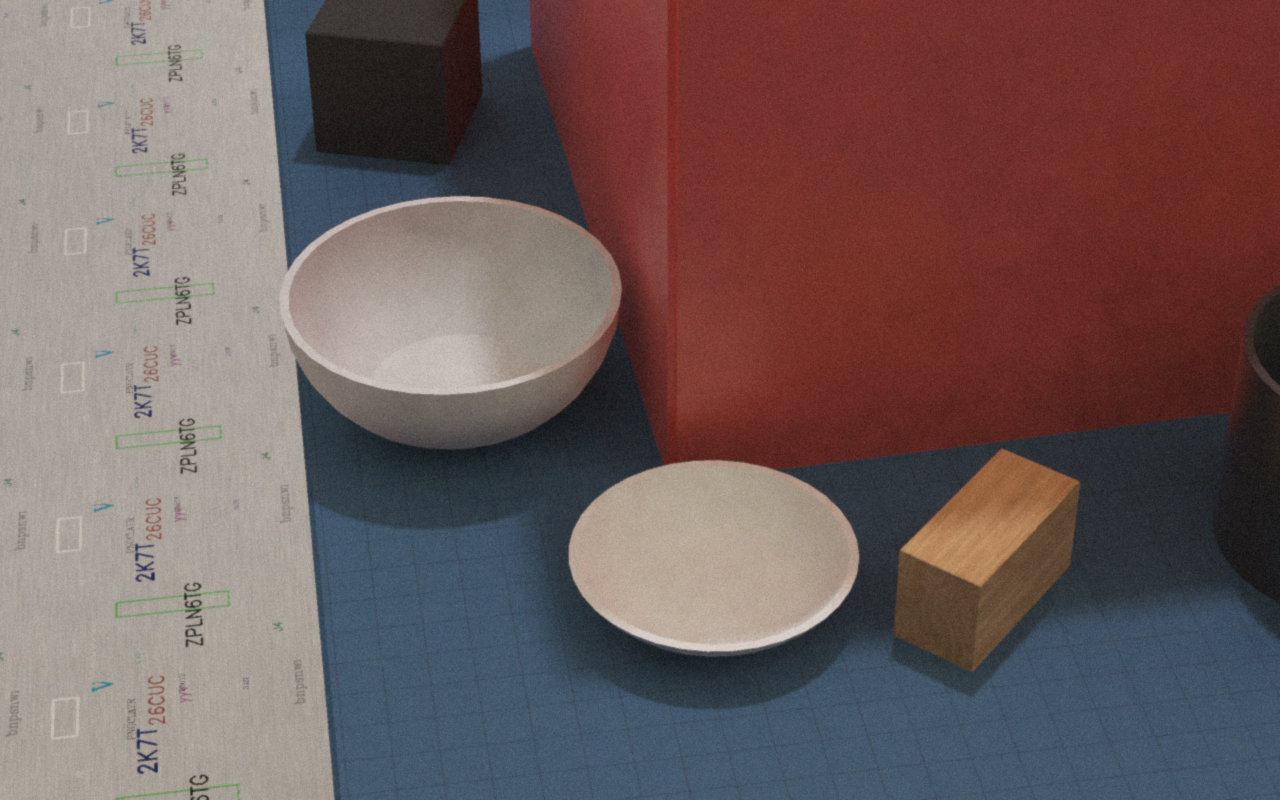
The object referred to as the block @ (985,559) is roughly 7 cm long.
